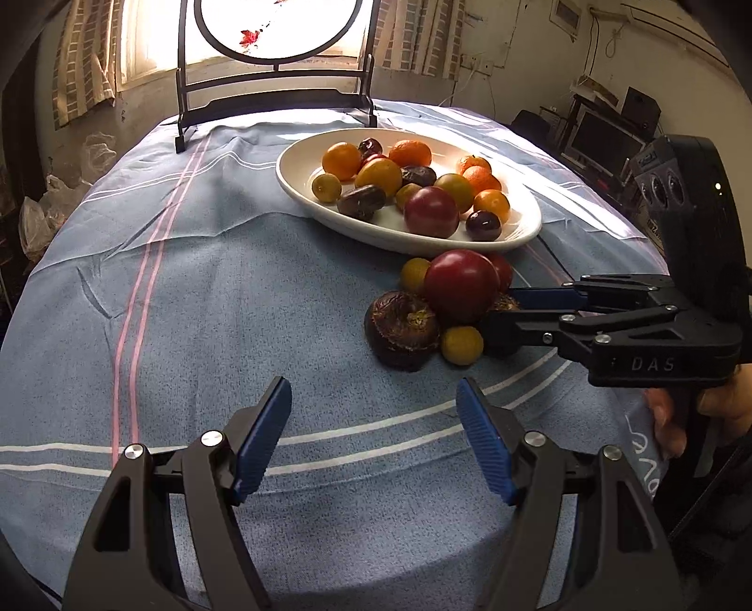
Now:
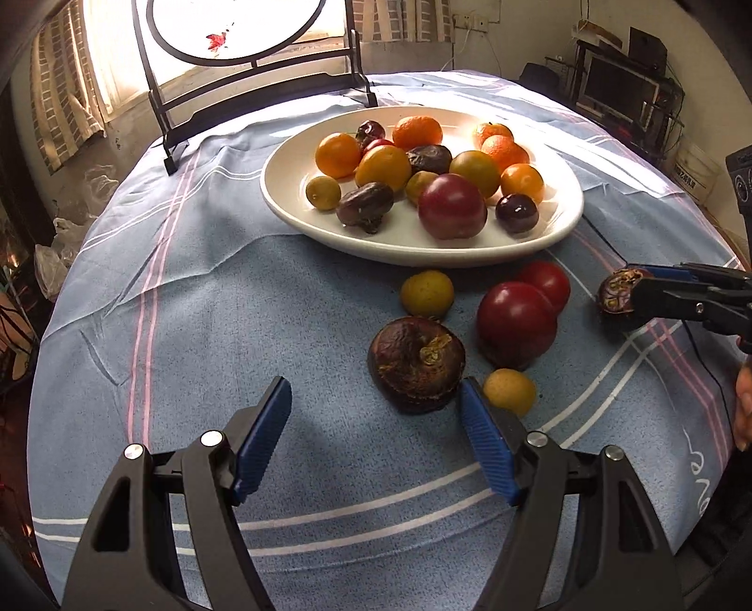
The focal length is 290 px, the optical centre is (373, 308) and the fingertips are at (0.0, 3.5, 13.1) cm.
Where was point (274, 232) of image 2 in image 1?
[282, 211]
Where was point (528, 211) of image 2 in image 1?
[493, 225]
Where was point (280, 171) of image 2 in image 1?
[290, 165]
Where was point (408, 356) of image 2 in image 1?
[397, 311]
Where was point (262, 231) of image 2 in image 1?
[272, 209]
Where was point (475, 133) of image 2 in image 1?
[459, 162]
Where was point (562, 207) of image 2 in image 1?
[521, 227]
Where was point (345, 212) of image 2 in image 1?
[345, 203]
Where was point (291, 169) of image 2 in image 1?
[298, 166]
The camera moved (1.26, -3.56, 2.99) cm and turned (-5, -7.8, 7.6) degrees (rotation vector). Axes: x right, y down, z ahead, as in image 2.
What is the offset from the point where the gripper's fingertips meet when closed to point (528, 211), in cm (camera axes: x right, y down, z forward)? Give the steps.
Same point in image 1: (493, 225)
Lens distortion: large, but it has little effect on this depth
Without the rotation = (493, 225) rotated by (5, 7.8, -7.6) degrees = (532, 170)
Parallax in y = 170 - 211 = -41 px
Pixels from centre = 170 - 308 = -138 px
Depth = (focal length * move down - pixels from centre * move ahead) / parallax = (290 * (-3.56) - (-138) * 2.99) / (-41) = (-1032.4 - (-412.62)) / (-41) = -619.78 / (-41) = 15.1 cm
Right of the camera ~ 9.5 cm
Down from the camera ~ -5.9 cm
From the fingertips = (right, down, depth) - fingertips = (9.5, -5.9, 15.1) - (0.0, 3.5, 13.1) = (9.5, -9.4, 2.0) cm
Would the fingertips close on that exact spot? no
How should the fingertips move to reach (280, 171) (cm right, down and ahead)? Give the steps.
Same point in image 1: (290, 165)
Lens distortion: too large to triangulate
Depth by eye ~ 21.0 cm
Right of the camera ~ -7.6 cm
Down from the camera ~ -11.3 cm
From the fingertips = (right, down, depth) - fingertips = (-7.6, -11.3, 21.0) - (0.0, 3.5, 13.1) = (-7.6, -14.8, 7.9) cm
Would the fingertips close on that exact spot? no
